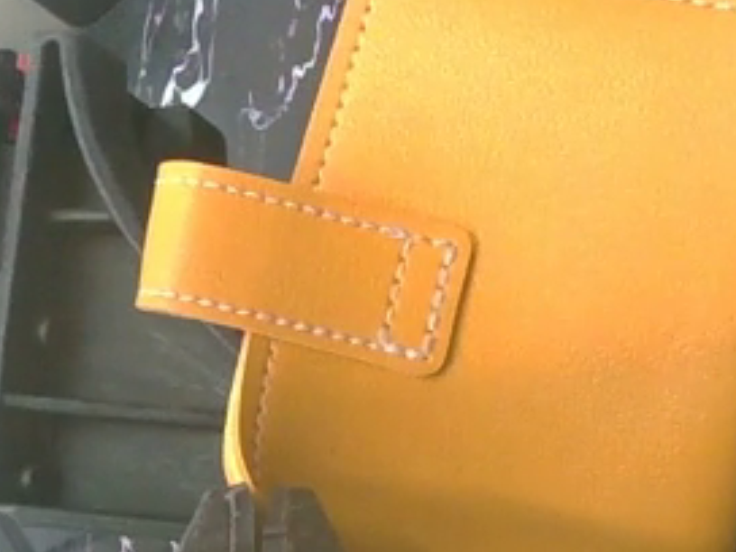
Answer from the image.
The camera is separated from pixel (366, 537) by 16 cm.
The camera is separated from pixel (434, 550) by 16 cm.
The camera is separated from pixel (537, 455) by 16 cm.
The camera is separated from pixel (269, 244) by 16 cm.
